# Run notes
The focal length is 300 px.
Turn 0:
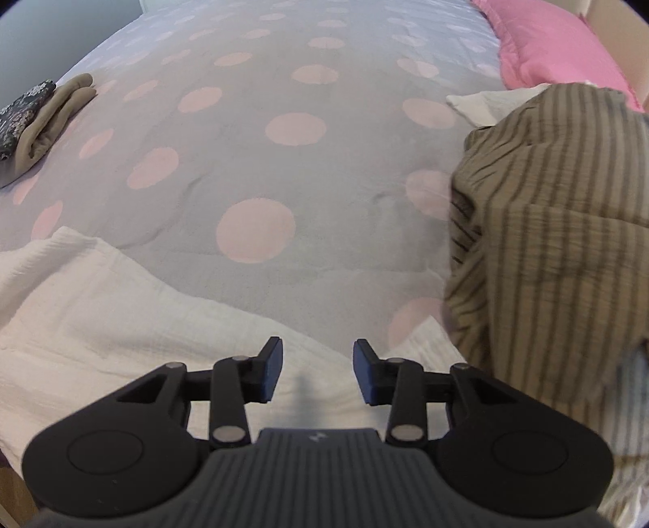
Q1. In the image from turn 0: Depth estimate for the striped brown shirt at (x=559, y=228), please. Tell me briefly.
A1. 12.3 centimeters.

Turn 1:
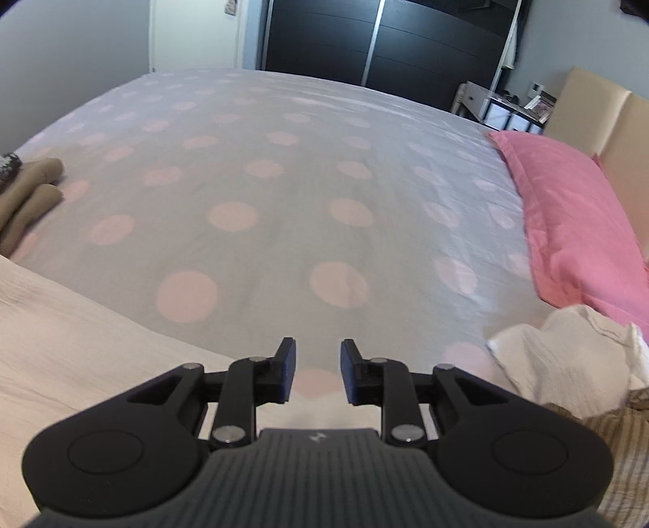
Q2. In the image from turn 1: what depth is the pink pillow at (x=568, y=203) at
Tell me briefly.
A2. I'd estimate 51.0 centimeters.

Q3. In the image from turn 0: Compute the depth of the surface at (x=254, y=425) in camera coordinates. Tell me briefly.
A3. Around 20.0 centimeters.

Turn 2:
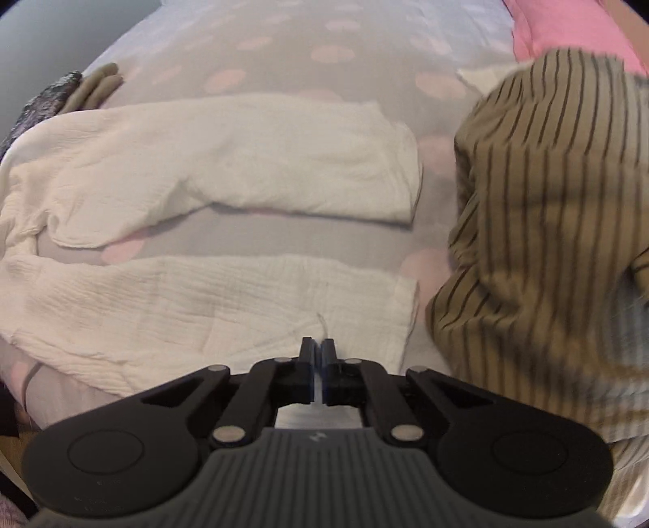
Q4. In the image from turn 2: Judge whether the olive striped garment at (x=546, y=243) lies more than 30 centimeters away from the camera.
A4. no

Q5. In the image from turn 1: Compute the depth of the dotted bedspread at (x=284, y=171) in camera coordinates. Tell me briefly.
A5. It's 52.5 centimeters away.

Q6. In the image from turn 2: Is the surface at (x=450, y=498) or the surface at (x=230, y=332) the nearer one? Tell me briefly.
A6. The surface at (x=450, y=498) is nearer.

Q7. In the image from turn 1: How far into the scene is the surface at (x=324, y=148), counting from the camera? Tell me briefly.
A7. 61.4 centimeters or so.

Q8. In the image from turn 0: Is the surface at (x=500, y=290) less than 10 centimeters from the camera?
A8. no

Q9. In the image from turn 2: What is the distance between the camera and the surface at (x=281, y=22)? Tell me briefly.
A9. Roughly 49.2 centimeters from the viewpoint.

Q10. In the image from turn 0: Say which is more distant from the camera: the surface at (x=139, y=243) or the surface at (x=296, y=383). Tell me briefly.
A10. I think the surface at (x=139, y=243).

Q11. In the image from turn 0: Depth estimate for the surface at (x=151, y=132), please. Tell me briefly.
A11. I'd say 35.4 centimeters.

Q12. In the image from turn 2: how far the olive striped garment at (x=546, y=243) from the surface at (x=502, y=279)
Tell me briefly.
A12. They're about 3.7 centimeters apart.

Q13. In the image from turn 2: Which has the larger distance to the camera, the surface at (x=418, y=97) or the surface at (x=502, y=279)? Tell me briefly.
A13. I'd go with the surface at (x=418, y=97).

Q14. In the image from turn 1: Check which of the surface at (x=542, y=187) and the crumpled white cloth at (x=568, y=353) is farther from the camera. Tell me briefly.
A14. My answer is the surface at (x=542, y=187).

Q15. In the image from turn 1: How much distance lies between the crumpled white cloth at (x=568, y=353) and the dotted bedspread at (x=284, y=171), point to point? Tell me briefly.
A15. It's about 52.3 centimeters.

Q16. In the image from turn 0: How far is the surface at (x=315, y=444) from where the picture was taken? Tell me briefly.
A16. Roughly 5.3 centimeters from the viewpoint.

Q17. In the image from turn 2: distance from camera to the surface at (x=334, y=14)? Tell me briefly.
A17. 48.8 centimeters, roughly.

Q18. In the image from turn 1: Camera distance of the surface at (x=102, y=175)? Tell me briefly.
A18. I'd say 44.3 centimeters.

